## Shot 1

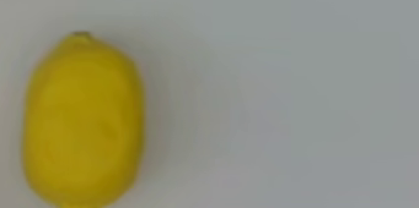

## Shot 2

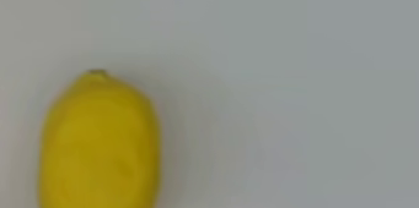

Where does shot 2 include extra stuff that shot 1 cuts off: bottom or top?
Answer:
Top.
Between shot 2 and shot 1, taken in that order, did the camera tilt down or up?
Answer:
Down.
